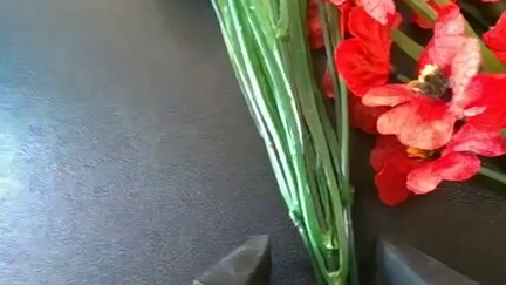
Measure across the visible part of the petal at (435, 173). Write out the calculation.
Actual span ≈ 1.7 cm
Edge pixels: (407, 183), (478, 159)
Span in the image = √((478 − 407)² + (183 − 159)²) = 75 px
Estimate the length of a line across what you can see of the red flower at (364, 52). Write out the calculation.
Actual span ≈ 1.9 cm
Edge pixels: (356, 94), (371, 18)
Span in the image = √((371 − 356)² + (94 − 18)²) = 77 px
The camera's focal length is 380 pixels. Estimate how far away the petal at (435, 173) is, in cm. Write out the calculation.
Depth = focal length × actual span ÷ span in the image = 380 × 1.7 ÷ 75 = 8.6 cm
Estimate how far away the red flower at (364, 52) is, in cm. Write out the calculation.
Depth = focal length × actual span ÷ span in the image = 380 × 1.9 ÷ 77 = 9.4 cm
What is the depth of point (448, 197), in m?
0.095
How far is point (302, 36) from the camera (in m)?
0.098
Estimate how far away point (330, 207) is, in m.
0.095
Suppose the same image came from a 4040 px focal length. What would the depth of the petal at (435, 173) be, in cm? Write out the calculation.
Depth = focal length × actual span ÷ span in the image = 4040 × 1.7 ÷ 75 = 91.6 cm
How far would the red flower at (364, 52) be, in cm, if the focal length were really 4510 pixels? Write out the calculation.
Depth = focal length × actual span ÷ span in the image = 4510 × 1.9 ÷ 77 = 111.3 cm
